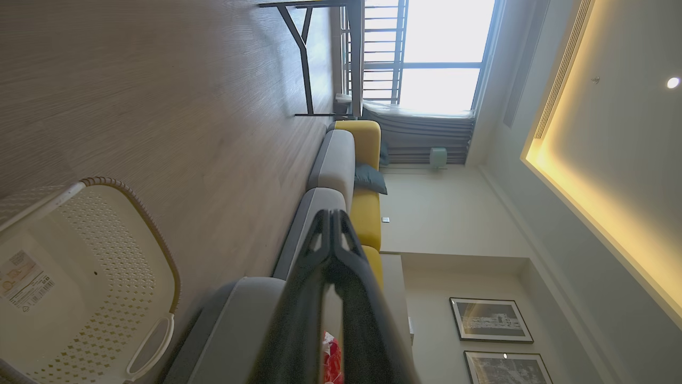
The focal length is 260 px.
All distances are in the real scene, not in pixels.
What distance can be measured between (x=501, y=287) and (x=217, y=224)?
293.4 centimetres

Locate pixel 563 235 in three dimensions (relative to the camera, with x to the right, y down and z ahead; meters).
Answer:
(2.183, 0.505, 2.441)

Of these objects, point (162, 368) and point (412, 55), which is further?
point (412, 55)

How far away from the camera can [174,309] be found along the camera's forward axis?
475 millimetres

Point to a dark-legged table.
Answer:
(319, 58)

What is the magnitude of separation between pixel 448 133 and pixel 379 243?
91.08 inches

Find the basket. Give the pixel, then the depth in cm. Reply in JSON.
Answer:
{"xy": [106, 224], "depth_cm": 41.5}

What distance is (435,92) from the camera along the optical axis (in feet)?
12.703

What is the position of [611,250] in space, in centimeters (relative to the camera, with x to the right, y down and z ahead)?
(207.9, 51.5, 187.2)

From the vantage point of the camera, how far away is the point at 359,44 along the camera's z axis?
1180mm

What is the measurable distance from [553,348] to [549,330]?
15.1 cm

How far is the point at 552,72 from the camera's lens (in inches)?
102.85

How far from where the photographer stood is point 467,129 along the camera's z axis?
3810mm

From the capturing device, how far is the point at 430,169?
159.07 inches

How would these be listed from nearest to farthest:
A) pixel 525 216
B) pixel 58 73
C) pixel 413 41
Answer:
pixel 58 73 → pixel 525 216 → pixel 413 41

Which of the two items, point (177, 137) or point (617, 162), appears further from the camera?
point (617, 162)

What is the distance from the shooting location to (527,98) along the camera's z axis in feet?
10.343

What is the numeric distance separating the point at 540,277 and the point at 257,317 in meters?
2.854

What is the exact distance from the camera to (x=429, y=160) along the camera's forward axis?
4.070 meters
